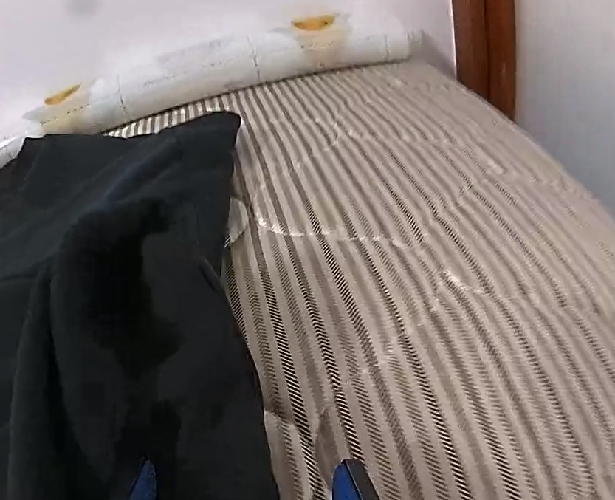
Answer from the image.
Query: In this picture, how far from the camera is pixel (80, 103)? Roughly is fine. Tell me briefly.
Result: Depth: 372 mm.
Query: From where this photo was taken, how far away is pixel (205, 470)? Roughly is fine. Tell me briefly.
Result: Its depth is about 124 mm.
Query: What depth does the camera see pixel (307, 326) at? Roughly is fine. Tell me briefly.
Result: I'd say 190 mm.
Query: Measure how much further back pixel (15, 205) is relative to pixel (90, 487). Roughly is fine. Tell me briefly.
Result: Depth difference is 184 mm.
